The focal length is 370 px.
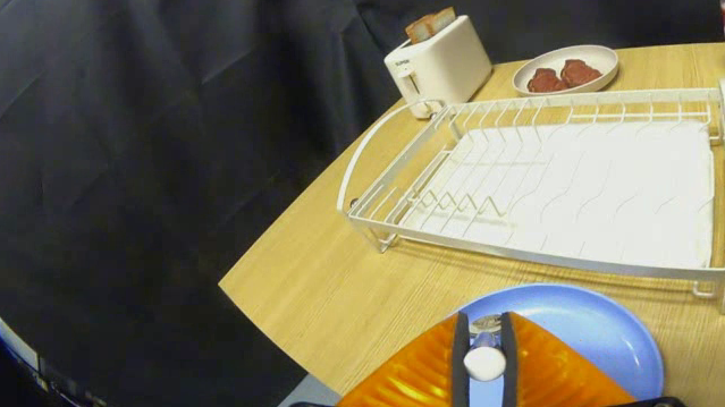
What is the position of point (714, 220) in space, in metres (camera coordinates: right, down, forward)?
(0.286, 0.027, 0.208)

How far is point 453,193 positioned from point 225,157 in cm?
76.8

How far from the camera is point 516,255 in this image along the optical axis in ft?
0.93

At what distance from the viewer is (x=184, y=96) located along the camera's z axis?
0.91m

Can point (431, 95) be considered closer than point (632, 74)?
No

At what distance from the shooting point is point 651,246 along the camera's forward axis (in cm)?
23.6

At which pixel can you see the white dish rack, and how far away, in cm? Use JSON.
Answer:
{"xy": [584, 185], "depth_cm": 33.1}

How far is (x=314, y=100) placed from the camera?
1.08 meters

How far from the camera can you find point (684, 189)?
0.804ft

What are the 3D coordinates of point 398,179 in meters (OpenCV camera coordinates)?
(0.052, -0.039, 0.536)

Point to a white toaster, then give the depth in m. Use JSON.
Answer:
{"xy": [437, 64], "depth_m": 0.581}

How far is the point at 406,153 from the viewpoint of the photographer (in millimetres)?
452

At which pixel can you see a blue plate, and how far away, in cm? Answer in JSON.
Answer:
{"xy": [613, 338], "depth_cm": 20.1}

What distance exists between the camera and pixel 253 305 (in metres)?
0.53

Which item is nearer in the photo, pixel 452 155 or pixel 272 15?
pixel 452 155

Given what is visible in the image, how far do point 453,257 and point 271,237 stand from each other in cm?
38.1

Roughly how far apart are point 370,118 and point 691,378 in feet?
3.62

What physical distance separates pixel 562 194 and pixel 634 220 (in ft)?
0.29

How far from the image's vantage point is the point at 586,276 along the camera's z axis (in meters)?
0.26

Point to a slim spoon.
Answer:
[485,363]

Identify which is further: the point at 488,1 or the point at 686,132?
the point at 488,1
